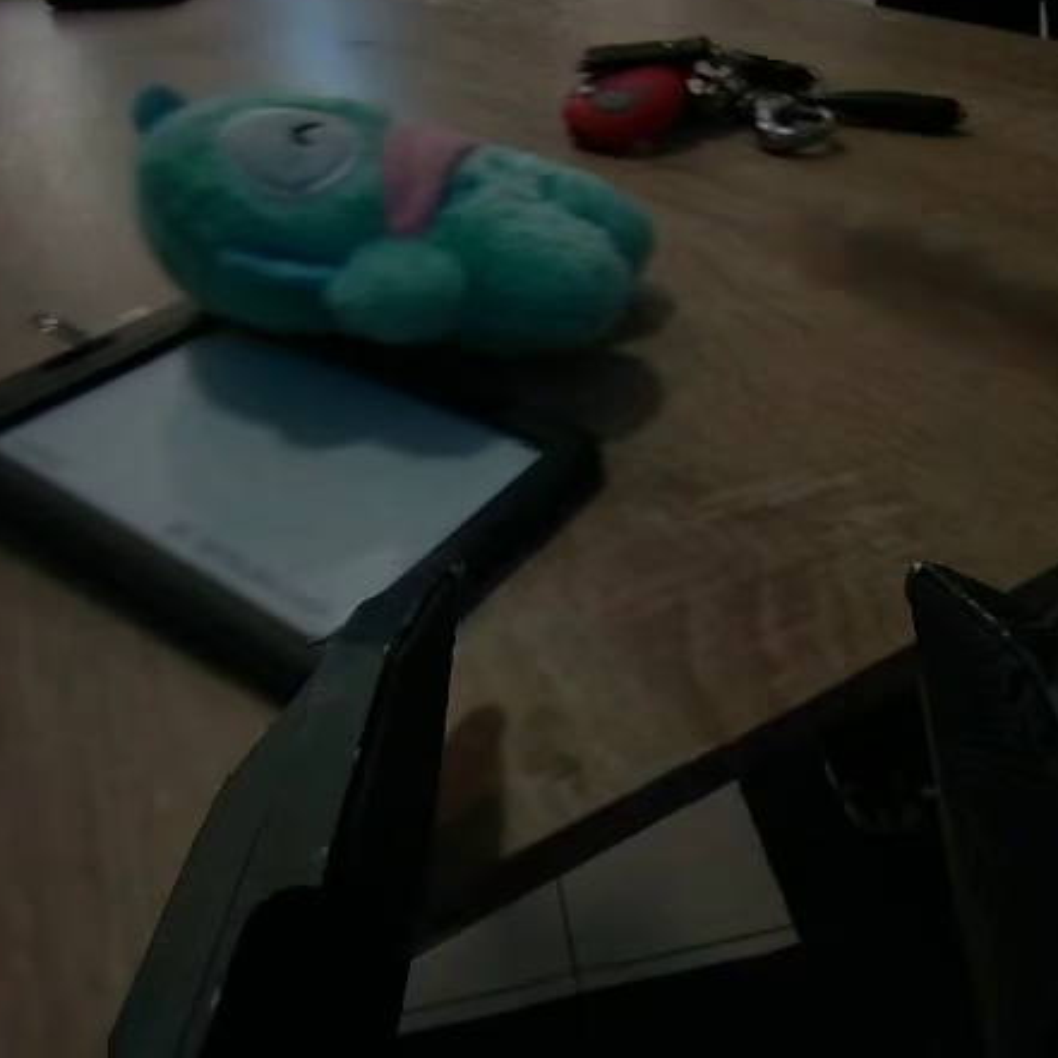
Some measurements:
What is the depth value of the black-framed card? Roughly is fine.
159 mm
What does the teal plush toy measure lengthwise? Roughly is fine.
100 mm
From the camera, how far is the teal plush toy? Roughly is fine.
176 mm
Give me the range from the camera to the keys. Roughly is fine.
330 mm
